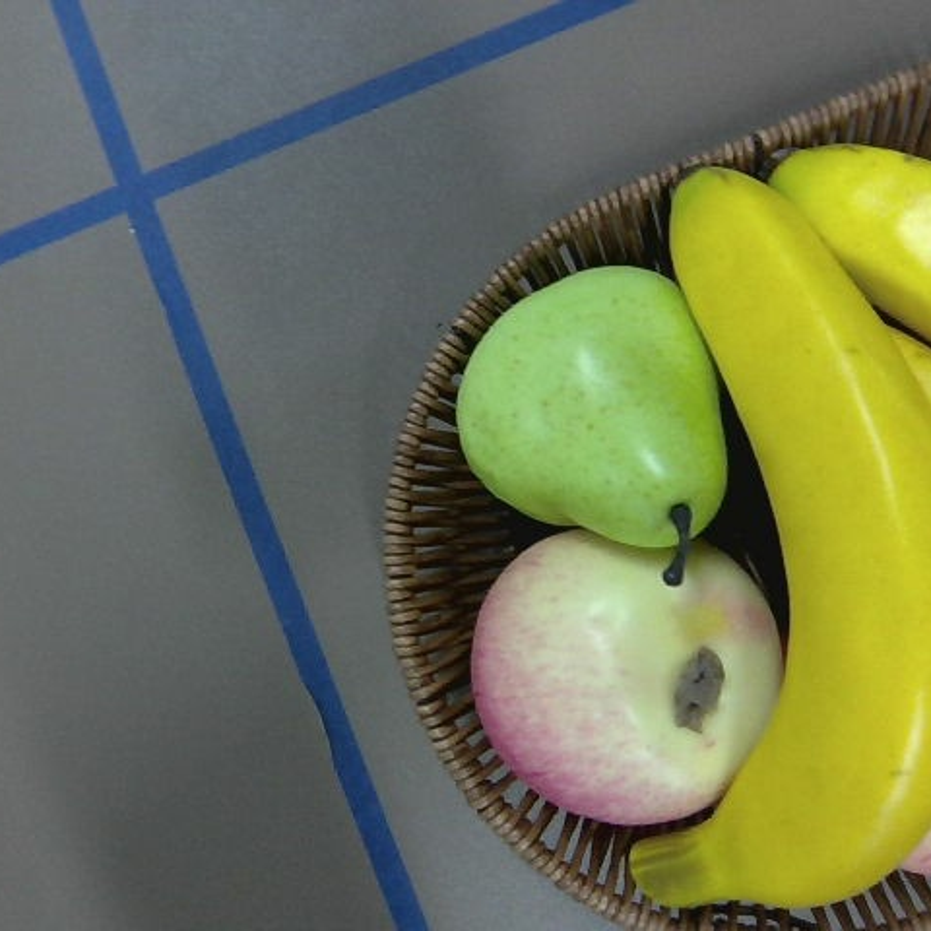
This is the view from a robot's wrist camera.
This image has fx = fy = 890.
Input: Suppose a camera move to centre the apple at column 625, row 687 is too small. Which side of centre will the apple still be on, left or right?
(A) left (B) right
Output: B
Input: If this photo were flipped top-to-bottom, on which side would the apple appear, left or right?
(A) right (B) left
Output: A
